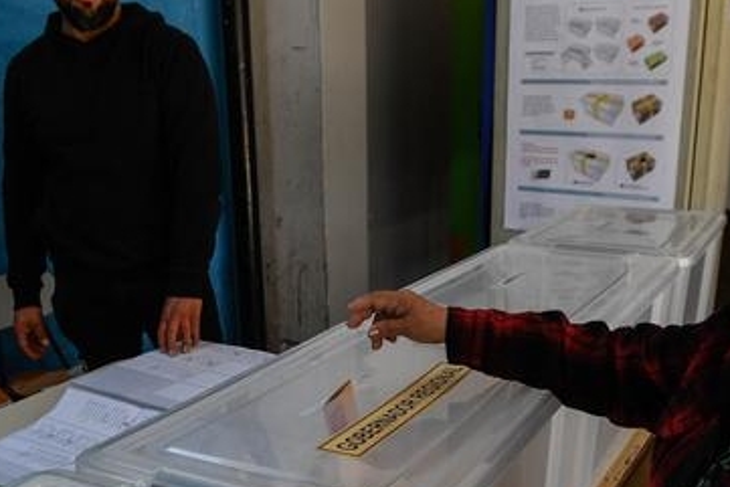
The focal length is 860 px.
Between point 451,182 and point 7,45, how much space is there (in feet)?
8.20

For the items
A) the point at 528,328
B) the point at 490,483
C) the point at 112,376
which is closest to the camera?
the point at 490,483

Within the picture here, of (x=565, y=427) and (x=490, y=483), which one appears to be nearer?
(x=490, y=483)

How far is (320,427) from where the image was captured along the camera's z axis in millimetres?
994

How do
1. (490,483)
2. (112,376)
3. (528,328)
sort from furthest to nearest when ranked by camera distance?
1. (112,376)
2. (528,328)
3. (490,483)

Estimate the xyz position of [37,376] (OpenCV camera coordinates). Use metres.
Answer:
(-0.95, 0.39, 2.48)

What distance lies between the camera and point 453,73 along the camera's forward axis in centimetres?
428

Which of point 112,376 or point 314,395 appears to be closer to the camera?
point 314,395

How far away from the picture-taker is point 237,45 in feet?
10.3

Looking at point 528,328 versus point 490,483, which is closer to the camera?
point 490,483

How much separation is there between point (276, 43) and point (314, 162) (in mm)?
440

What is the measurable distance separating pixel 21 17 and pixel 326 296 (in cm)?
141

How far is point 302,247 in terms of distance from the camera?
3.28m

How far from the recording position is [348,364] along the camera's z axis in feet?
3.96

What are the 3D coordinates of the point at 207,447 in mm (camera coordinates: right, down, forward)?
(-170, 222, 916)

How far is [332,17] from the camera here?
124 inches

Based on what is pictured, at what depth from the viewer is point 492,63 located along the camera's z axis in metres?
3.35

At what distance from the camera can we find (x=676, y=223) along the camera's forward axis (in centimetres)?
216

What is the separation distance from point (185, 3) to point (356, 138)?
0.77 metres

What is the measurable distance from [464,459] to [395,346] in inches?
17.4

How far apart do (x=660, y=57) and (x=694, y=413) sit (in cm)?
232

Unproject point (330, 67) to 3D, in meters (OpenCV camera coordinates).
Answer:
(-0.12, -0.61, 3.15)

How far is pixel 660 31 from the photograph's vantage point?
2.98 metres
